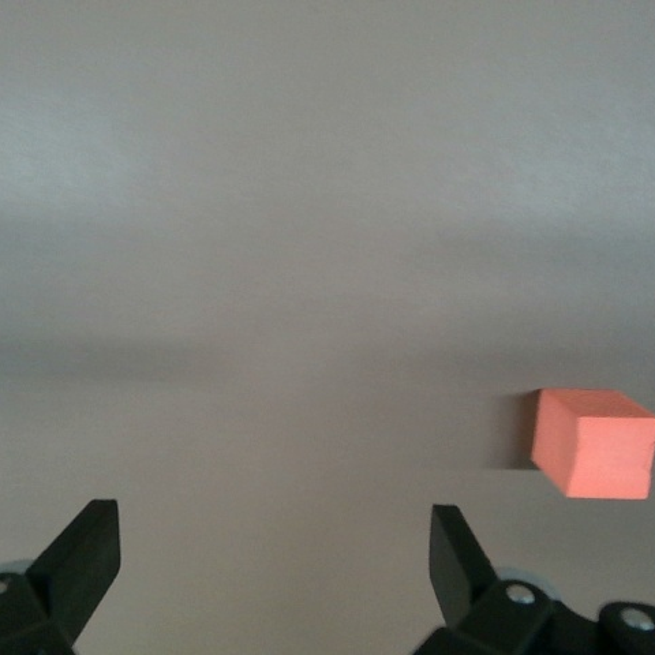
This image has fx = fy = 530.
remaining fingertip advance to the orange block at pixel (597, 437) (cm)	20.0
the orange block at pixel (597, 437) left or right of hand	right
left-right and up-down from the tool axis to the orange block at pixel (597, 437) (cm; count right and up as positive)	21.1, -2.8
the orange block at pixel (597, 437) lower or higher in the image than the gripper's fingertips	higher
